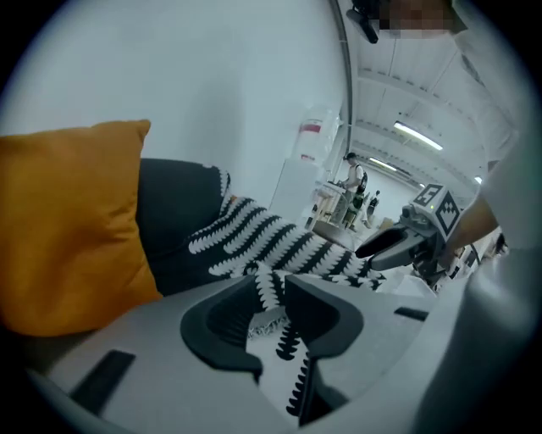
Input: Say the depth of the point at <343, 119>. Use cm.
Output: 244.0 centimeters from the camera.
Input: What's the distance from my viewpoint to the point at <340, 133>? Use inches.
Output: I'd estimate 113.2 inches.
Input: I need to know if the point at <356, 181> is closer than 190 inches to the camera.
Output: Yes
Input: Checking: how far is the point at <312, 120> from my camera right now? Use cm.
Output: The camera is 83.9 centimeters from the point at <312, 120>.
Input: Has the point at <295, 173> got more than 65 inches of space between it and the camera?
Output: No
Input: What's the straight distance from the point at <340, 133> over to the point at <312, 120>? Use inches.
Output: Somewhere around 117.7 inches.
